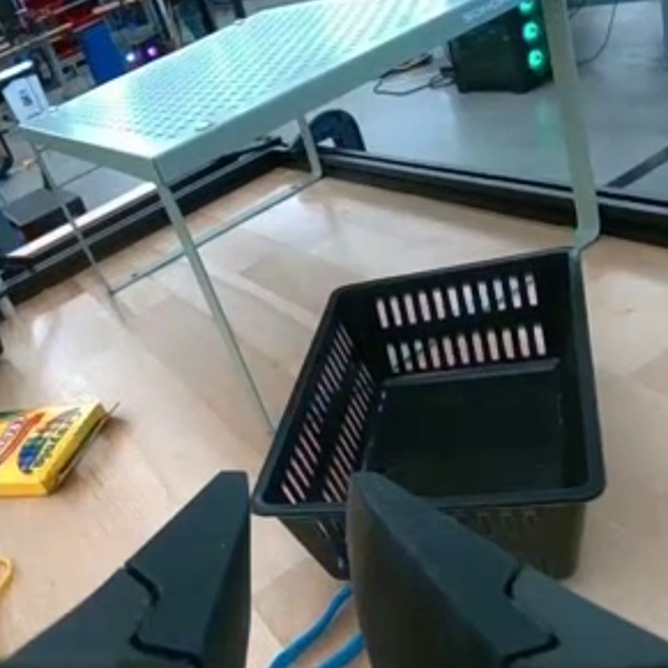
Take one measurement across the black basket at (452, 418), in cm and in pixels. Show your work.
Real size ≈ 11.4 cm
Edges: (284, 413), (597, 413)
Size in pixels = 597 − 284 = 313 px
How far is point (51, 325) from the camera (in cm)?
63.0
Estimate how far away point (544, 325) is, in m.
0.337
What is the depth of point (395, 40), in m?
0.331
